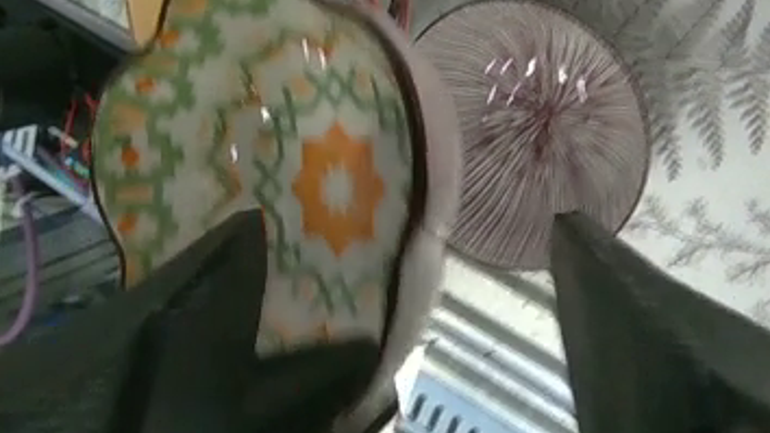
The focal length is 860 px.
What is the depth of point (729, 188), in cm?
36.5
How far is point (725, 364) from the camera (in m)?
0.084
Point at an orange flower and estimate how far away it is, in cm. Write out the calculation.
Location: (340, 188)
Edge pixels: (325, 134), (352, 242)
Size in pixels = √((352 - 325)² + (242 - 134)²) = 111 px
Real size ≈ 2.1 cm
Depth = focal length · real size / size in pixels = 860 · 2.1 / 111 = 16.3 cm
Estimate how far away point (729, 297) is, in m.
0.373
